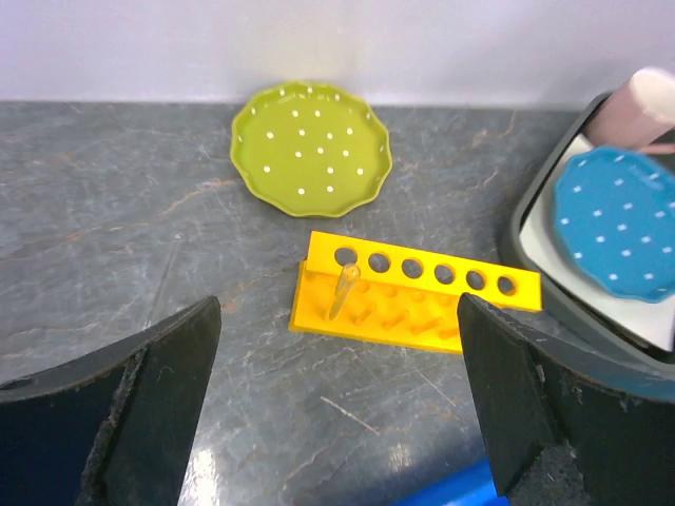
The camera depth at the dark tray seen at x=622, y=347 is 429 mm.
In the left-right direction, the dark tray is displaced from the claw by 295 mm to the right.
